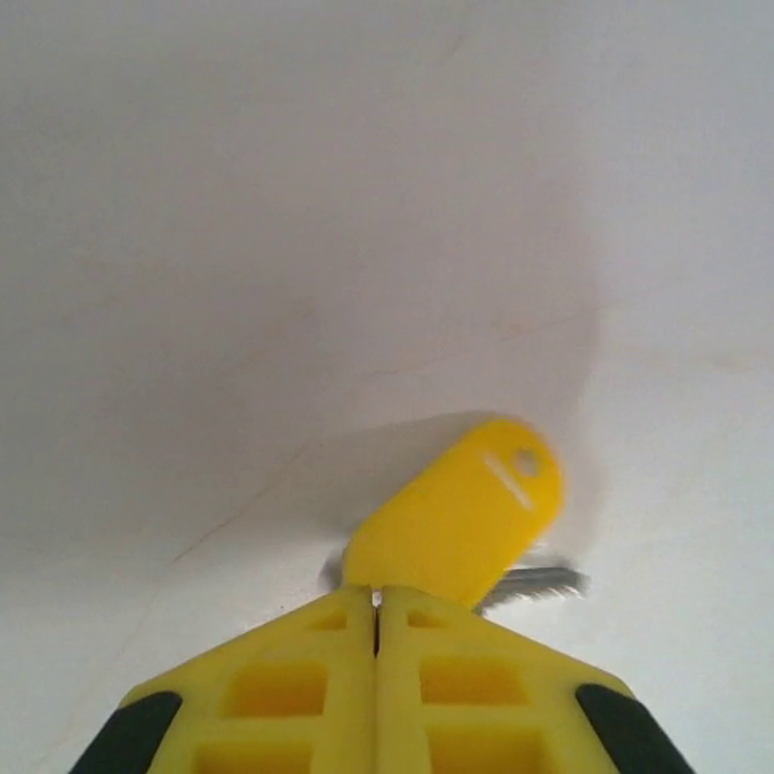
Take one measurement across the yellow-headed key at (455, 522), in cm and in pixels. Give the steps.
Physical size ~ 2.3 cm
Edges: (412, 479), (505, 572)
Apparent size = sqrt((505 - 412)**2 + (572 - 479)**2) = 132 px
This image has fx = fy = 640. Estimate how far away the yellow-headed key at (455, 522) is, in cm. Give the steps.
Distance = focal length * physical size / apparent size = 640 * 2.3 / 132 = 11.2 cm
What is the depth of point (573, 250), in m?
0.116
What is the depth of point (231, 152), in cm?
10.5
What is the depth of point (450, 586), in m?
0.109
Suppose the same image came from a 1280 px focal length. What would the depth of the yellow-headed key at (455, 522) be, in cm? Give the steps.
Distance = focal length * physical size / apparent size = 1280 * 2.3 / 132 = 22.3 cm
